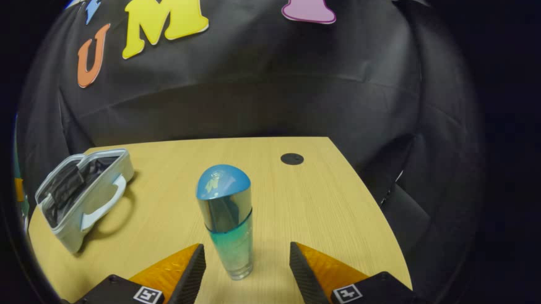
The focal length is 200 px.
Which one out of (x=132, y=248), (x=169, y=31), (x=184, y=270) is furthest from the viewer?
(x=169, y=31)

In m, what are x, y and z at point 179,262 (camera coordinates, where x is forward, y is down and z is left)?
(0.099, 0.078, 0.056)

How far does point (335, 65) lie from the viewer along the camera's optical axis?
0.551 metres

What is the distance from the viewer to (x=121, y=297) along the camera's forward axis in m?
0.046

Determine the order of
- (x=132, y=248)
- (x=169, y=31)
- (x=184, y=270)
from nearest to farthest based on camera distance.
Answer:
(x=184, y=270), (x=132, y=248), (x=169, y=31)

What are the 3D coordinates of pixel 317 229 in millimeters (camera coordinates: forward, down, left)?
(274, 126, -72)

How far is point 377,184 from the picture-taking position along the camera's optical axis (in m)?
0.766

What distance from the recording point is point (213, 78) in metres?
0.572

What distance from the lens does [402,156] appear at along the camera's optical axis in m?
0.694

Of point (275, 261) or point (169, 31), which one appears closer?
point (275, 261)

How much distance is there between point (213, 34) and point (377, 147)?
69.2 cm

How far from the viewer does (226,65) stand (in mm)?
552

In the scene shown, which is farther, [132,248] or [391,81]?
[391,81]

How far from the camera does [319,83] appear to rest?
0.581m

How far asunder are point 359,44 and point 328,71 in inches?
6.27

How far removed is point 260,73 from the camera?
0.568 meters

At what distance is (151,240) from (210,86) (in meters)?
0.516

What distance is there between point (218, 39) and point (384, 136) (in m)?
0.653

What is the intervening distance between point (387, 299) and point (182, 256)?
0.126 m

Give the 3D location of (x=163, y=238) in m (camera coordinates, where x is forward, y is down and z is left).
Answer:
(0.251, 0.148, 0.162)

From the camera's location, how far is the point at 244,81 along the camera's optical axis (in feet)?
1.902

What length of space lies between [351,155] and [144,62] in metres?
0.811

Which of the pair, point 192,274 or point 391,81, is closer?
point 192,274
